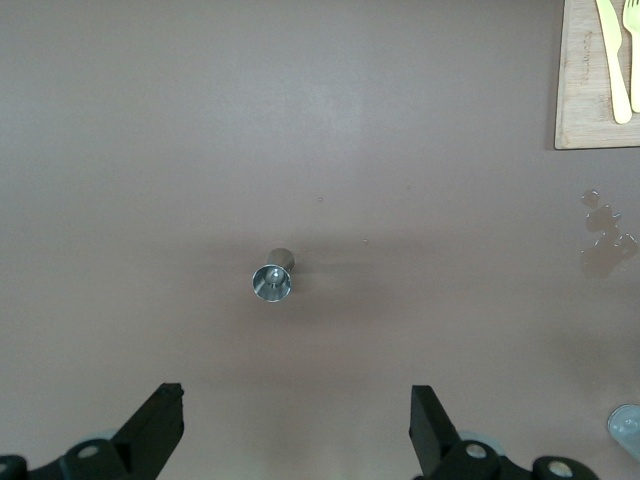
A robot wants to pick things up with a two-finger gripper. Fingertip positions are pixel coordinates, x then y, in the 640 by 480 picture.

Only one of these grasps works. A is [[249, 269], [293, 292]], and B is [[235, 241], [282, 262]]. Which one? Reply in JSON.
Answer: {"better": "A", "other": "slips"}

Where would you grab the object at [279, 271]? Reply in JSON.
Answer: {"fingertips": [[248, 269], [298, 287]]}

